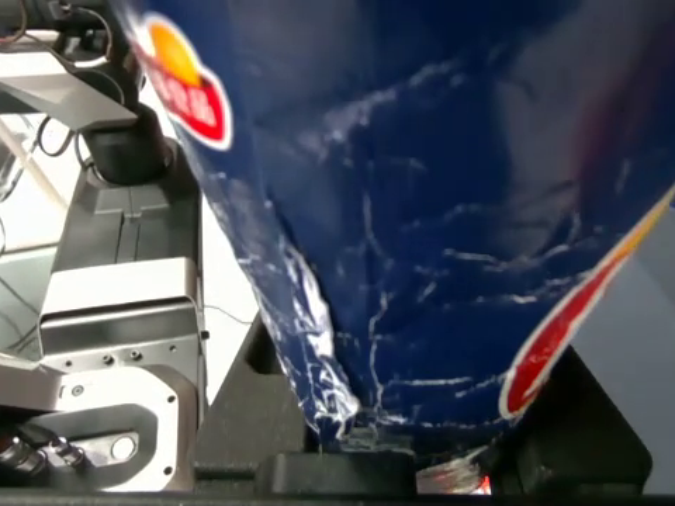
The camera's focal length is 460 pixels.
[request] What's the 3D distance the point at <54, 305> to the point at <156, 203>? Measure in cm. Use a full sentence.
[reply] The direct distance between the point at <54, 305> and the point at <156, 203> works out to 15cm.
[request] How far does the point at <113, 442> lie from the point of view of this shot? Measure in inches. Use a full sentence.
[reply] The range from the camera to the point at <113, 442> is 15in.
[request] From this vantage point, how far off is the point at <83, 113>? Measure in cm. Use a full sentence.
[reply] Along the camera's viewing axis, the point at <83, 113> is 44cm out.
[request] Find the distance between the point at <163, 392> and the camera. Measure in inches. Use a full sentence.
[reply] The point at <163, 392> lies at roughly 15in from the camera.
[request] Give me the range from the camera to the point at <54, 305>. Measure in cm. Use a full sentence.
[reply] The range from the camera to the point at <54, 305> is 43cm.
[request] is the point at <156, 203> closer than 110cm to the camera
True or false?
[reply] true
